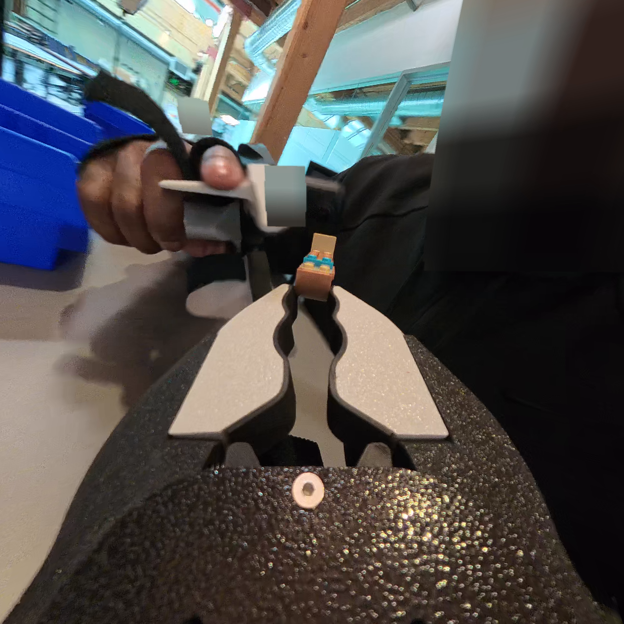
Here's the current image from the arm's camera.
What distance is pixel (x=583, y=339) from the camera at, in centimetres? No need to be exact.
20 centimetres

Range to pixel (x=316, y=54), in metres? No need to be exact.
1.36 metres

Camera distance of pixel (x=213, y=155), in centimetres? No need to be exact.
14 centimetres

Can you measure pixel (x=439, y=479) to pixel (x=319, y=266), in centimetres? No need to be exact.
9 centimetres

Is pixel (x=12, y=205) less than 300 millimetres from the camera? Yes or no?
Yes

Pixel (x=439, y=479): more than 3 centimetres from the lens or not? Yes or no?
Yes

